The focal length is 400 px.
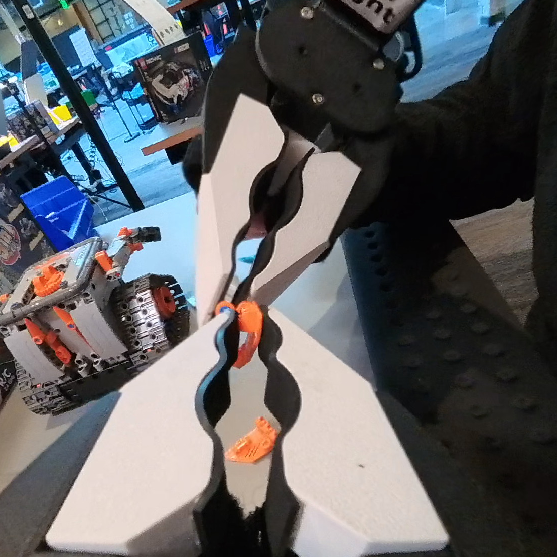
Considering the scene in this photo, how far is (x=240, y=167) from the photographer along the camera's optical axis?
0.179 m

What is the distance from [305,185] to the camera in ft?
0.618

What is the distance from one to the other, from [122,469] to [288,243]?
0.124 meters

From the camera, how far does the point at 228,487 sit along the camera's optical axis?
0.252 m

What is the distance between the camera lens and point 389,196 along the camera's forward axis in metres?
0.374

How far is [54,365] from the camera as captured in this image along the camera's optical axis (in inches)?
13.01

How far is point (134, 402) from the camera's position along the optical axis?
0.086 m

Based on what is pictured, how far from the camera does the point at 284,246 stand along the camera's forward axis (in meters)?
0.176

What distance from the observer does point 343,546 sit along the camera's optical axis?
0.058 metres

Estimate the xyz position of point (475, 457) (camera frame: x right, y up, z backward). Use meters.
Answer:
(0.102, -0.095, -0.205)

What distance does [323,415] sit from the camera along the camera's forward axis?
84 millimetres

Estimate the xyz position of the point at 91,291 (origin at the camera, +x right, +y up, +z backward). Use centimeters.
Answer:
(-15.3, -1.3, -32.1)

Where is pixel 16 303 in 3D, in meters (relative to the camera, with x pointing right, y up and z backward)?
(-0.220, -0.023, -0.325)
